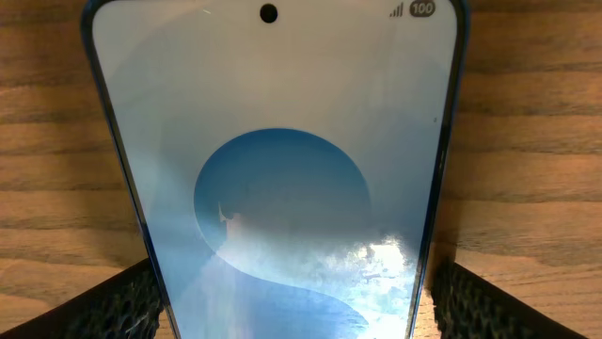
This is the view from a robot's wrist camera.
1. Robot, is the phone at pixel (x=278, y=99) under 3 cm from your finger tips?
no
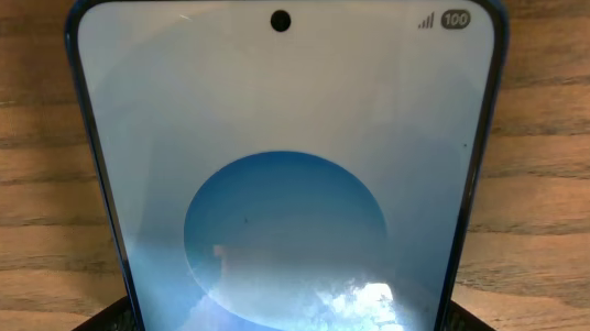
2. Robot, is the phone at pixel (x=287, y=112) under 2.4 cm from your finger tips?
no
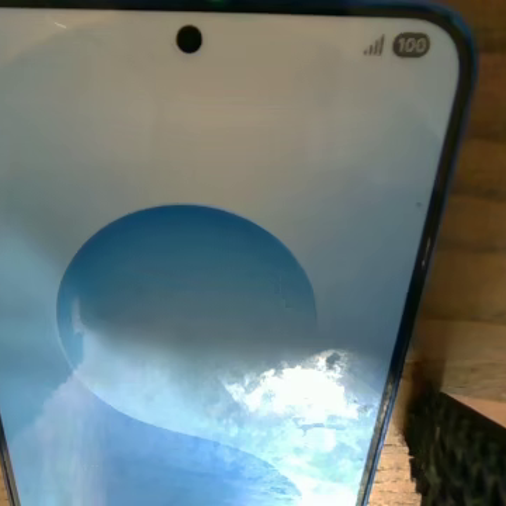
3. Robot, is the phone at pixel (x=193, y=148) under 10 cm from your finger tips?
yes
